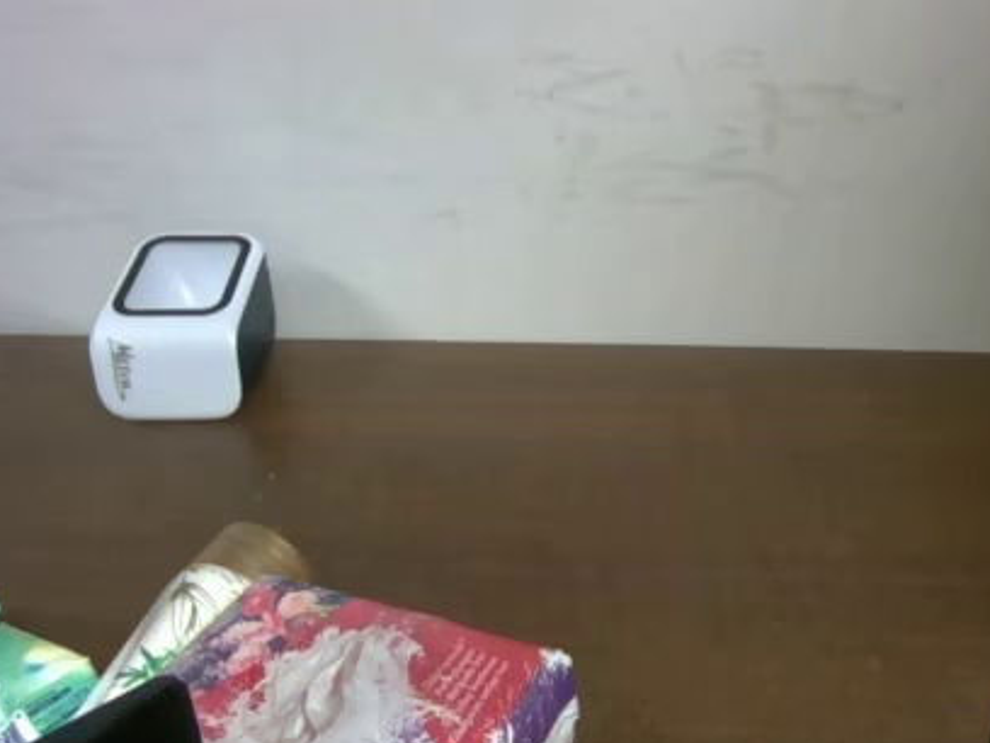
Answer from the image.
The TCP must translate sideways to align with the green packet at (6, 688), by 20.4 cm to the left.
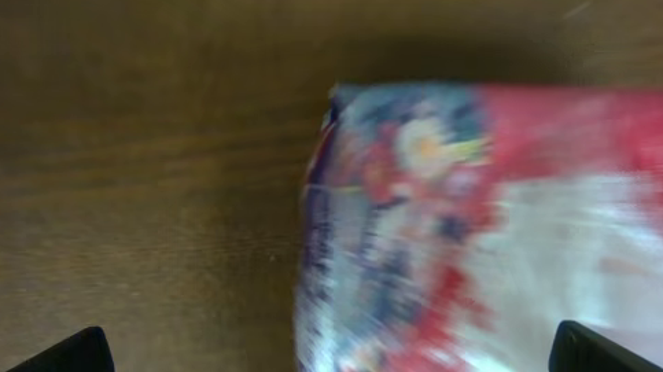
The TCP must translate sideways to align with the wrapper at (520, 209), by 5.0 cm to the right.
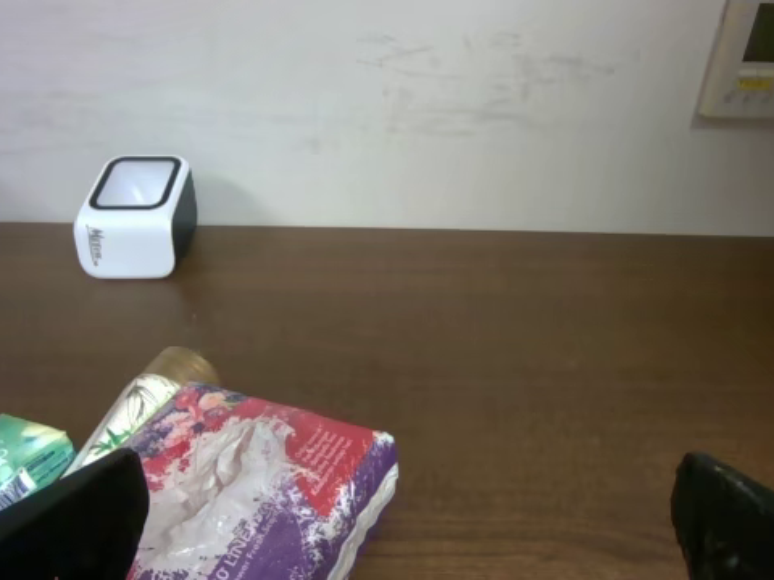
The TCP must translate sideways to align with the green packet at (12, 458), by 20.6 cm to the left.
